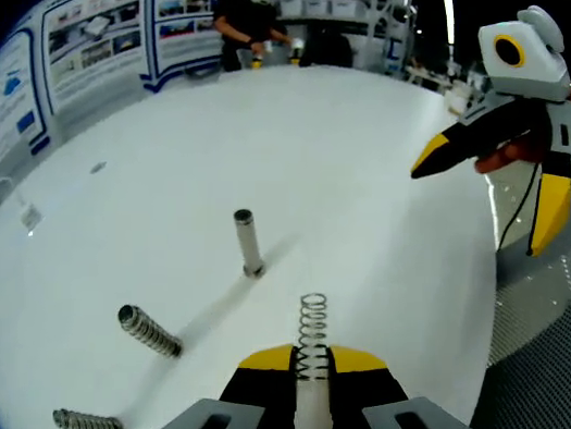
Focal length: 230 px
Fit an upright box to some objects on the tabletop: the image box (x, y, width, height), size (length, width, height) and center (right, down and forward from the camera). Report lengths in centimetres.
metal cylindrical pin: [234, 209, 31, 69], [1.3, 0.9, 5.7], [-2.4, 2.3, 15.3] cm

